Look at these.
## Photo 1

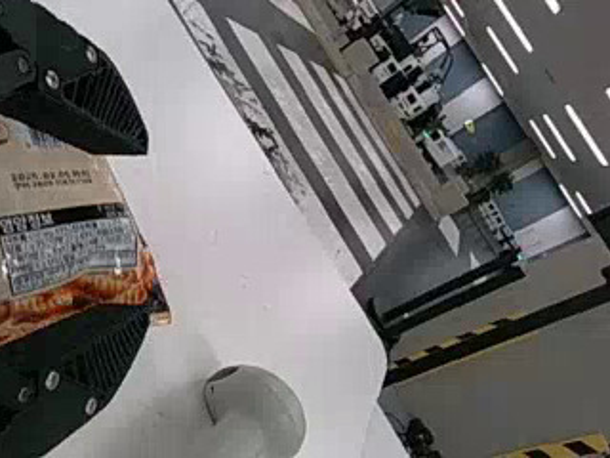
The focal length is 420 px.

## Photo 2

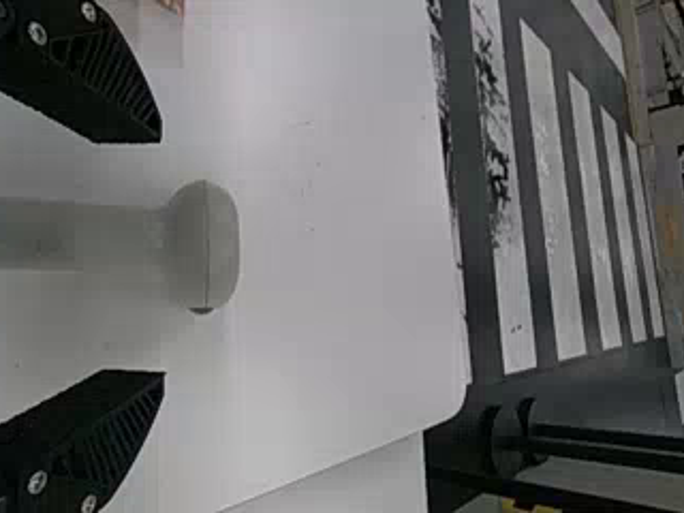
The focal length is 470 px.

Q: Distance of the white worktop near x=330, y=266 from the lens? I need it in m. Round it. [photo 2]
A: 0.4 meters.
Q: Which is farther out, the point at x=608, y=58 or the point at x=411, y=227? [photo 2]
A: The point at x=608, y=58.
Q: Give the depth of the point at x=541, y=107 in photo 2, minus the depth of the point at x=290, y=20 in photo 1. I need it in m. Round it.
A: -2.1 meters.
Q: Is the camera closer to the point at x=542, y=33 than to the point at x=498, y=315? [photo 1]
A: No.
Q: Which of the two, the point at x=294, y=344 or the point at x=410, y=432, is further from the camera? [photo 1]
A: The point at x=410, y=432.
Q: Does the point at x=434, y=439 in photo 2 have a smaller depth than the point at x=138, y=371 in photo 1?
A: No.
